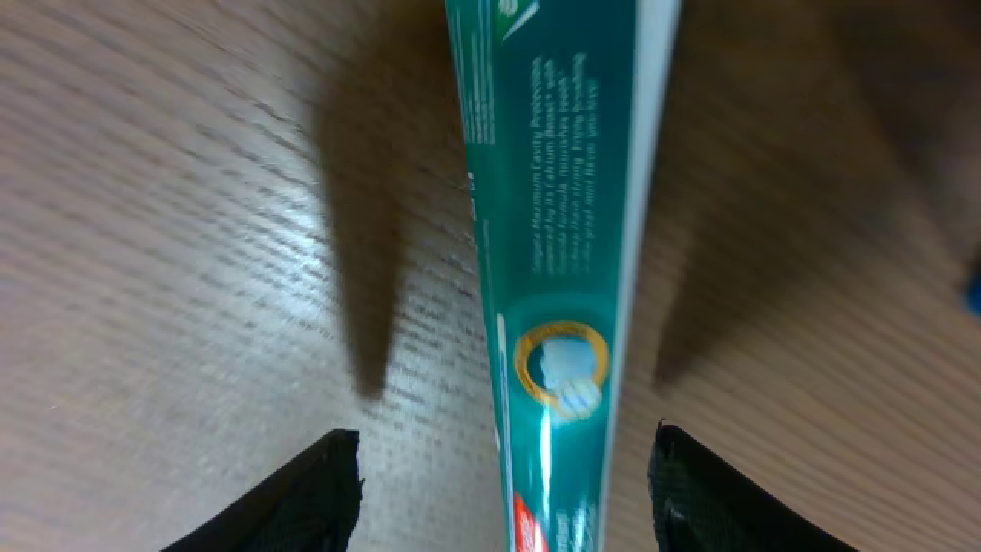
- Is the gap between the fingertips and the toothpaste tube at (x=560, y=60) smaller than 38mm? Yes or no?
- no
